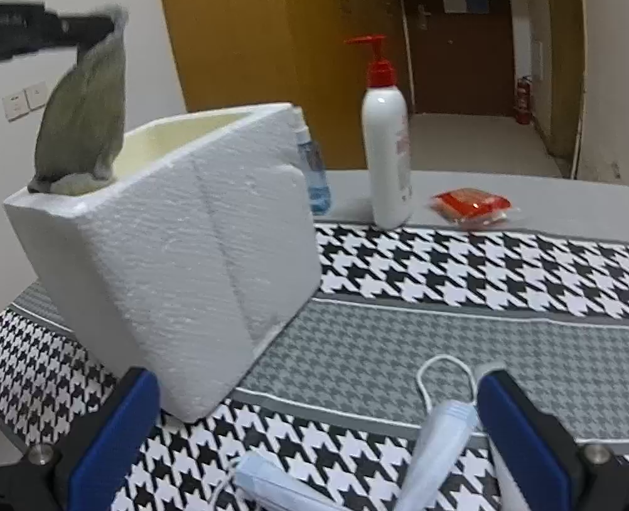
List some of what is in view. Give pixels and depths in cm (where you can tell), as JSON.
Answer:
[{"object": "small blue bottle", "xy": [314, 173]}, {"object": "box", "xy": [191, 242], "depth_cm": 20.5}, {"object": "red packet", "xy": [471, 204], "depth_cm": 37.9}, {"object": "sock", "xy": [85, 129], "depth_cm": 21.0}, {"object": "white pump bottle", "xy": [386, 148], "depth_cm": 35.7}, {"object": "houndstooth cloth", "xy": [510, 275], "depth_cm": 31.1}]

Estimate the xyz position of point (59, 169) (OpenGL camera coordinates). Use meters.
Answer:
(-0.169, 0.058, -0.210)

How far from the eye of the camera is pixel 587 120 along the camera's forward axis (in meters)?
1.498

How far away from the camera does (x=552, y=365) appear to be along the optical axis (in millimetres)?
221

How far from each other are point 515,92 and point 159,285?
3922mm

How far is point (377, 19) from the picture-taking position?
7.708ft

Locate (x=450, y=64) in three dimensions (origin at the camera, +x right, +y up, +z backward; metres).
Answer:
(1.319, 1.868, -3.254)

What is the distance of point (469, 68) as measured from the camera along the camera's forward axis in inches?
125.90

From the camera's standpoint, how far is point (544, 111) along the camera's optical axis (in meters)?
2.479

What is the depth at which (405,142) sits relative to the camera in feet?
1.224

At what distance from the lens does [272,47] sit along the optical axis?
4.367 feet

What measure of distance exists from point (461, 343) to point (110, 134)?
28.9cm

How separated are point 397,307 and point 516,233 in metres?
0.164

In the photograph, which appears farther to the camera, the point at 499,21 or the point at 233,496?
the point at 499,21

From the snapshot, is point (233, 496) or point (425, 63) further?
point (425, 63)

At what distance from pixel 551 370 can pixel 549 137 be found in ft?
9.328

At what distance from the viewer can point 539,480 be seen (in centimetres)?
6.6

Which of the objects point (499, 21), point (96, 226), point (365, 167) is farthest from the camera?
point (499, 21)
